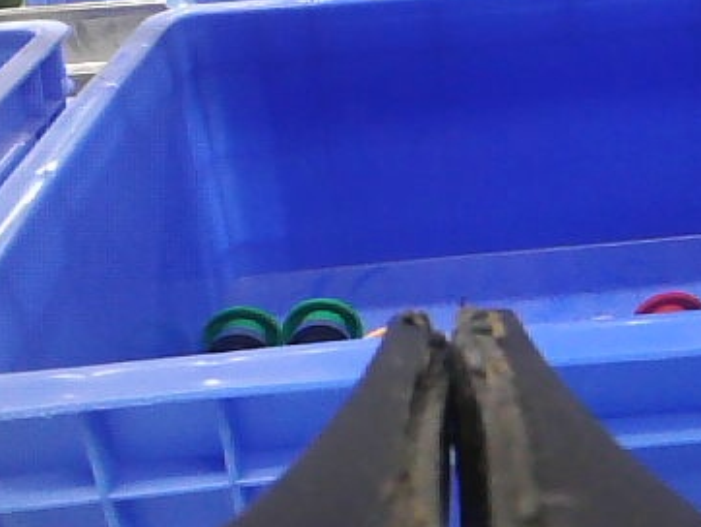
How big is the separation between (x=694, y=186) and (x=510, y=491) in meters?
0.487

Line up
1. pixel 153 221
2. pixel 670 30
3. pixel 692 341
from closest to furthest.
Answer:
pixel 692 341, pixel 153 221, pixel 670 30

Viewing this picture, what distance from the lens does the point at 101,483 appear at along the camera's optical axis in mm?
226

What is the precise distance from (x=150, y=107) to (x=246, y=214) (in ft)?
0.394

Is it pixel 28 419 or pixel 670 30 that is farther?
pixel 670 30

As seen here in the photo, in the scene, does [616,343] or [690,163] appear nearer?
[616,343]

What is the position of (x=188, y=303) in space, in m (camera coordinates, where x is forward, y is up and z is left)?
(0.462, -0.018, 0.075)

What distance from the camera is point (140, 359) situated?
38.5 cm

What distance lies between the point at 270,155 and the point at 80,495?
309 millimetres

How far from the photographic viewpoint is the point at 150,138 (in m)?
0.422

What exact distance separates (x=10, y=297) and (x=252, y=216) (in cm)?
26.3

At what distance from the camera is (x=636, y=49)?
483 millimetres

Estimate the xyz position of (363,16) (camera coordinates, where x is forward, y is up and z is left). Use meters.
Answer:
(0.478, 0.125, -0.006)

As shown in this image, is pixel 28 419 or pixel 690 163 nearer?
pixel 28 419

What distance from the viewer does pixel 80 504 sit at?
23.2 cm

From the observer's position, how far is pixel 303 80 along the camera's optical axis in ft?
1.624

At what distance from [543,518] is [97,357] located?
28.7 cm

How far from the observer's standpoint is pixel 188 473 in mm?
228

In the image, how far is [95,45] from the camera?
1.105m

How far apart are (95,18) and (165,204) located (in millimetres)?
730

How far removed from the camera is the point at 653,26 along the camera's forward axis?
477 mm

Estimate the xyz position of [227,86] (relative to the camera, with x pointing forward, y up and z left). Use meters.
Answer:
(0.497, 0.092, 0.064)

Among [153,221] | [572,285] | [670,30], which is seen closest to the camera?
[153,221]
